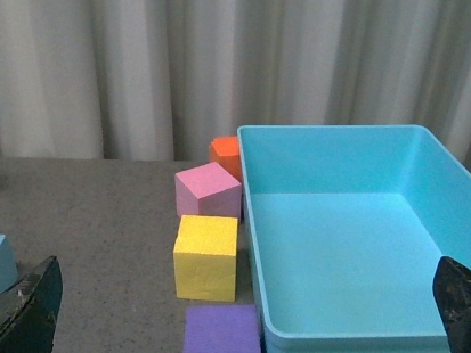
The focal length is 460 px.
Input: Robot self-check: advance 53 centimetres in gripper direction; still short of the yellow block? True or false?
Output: false
